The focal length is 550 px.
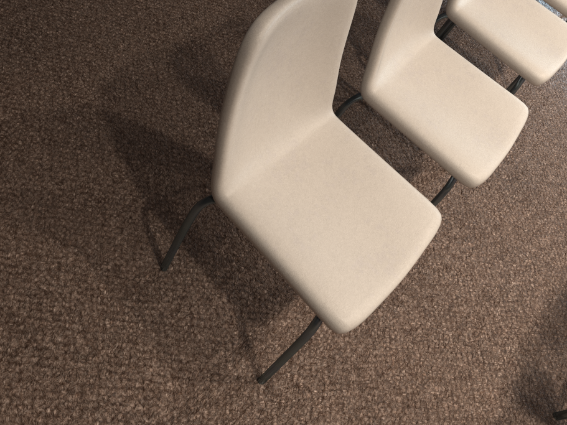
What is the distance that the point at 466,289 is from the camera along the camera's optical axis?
6.31 feet

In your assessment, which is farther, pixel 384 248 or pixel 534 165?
pixel 534 165

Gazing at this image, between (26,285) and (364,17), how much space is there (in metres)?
1.81

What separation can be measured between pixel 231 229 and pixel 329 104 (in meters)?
0.54

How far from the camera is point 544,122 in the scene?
2491mm

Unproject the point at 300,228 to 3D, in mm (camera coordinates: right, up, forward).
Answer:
(39, -36, 1280)

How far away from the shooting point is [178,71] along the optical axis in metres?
1.97

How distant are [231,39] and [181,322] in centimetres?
114

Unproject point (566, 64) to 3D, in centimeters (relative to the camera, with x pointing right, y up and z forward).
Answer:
(149, 77, 278)

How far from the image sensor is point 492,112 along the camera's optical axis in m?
1.69

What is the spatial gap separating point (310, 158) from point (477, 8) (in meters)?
1.07

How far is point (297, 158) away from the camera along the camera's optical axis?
54.4 inches

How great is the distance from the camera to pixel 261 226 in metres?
1.24

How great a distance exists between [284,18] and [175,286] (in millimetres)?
900

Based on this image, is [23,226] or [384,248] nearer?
[384,248]

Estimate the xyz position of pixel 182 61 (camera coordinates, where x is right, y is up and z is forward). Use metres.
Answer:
(-0.38, 0.56, 2.00)

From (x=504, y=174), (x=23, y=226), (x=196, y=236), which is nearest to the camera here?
(x=23, y=226)

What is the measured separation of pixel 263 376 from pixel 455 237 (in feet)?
2.94

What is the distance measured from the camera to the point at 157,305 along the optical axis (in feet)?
5.16

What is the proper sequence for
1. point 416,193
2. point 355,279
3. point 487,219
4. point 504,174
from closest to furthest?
point 355,279 → point 416,193 → point 487,219 → point 504,174

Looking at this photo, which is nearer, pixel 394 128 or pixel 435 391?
pixel 435 391

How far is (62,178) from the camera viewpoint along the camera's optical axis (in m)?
1.65

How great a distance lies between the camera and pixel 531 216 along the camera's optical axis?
218 centimetres
